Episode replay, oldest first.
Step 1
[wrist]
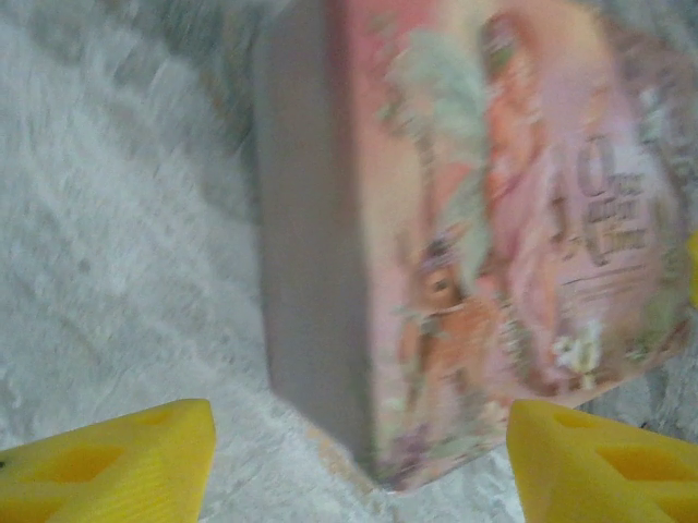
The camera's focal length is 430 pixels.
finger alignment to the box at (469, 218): right 1.5 inches, up 0.8 inches
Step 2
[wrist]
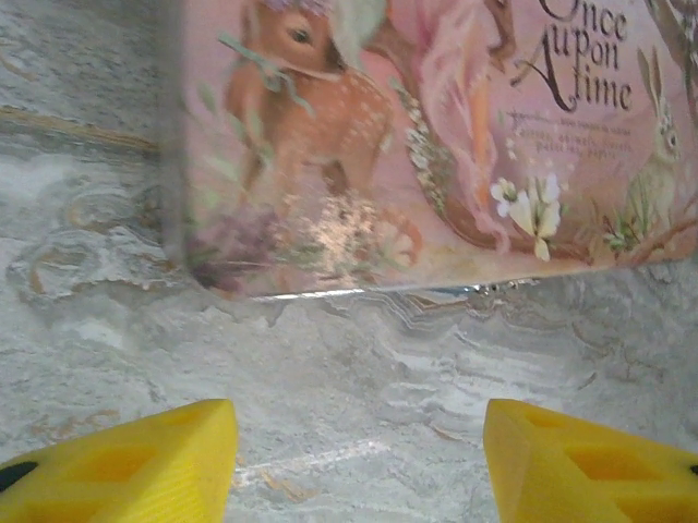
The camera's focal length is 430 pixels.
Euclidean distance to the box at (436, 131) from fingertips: 3.5 inches
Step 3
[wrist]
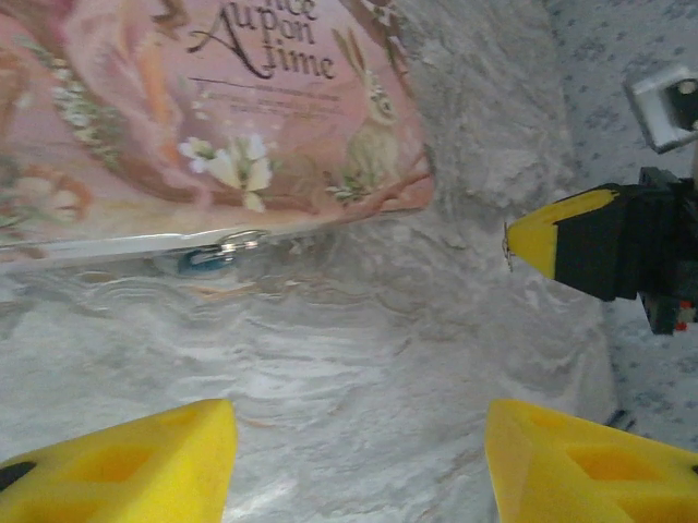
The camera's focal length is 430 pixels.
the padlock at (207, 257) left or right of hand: left
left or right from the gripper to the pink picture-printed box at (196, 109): left
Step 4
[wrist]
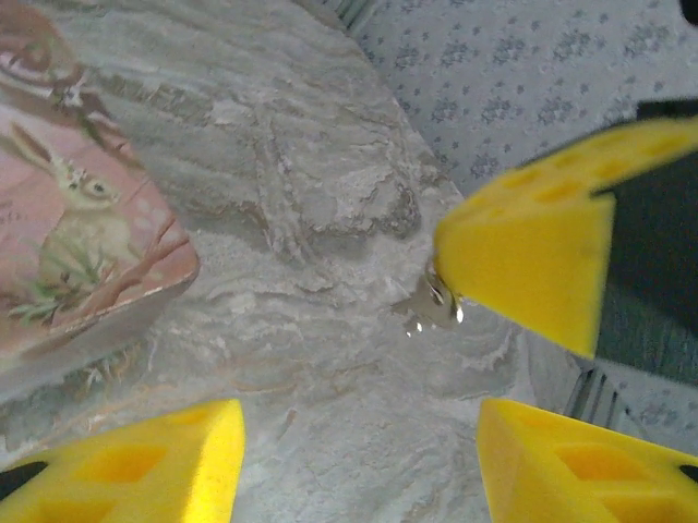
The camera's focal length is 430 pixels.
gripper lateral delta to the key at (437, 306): right 0.8 inches
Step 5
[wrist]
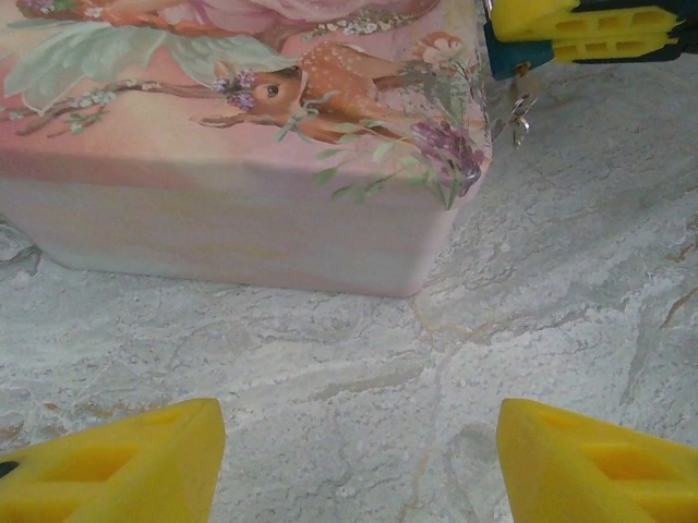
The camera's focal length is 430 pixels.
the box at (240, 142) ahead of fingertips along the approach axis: 2.3 inches
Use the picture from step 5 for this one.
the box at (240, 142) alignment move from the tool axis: left 1.4 inches, up 2.0 inches
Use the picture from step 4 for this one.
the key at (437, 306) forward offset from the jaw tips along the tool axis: 1.1 inches
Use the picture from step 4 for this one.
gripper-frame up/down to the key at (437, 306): up 0.5 inches
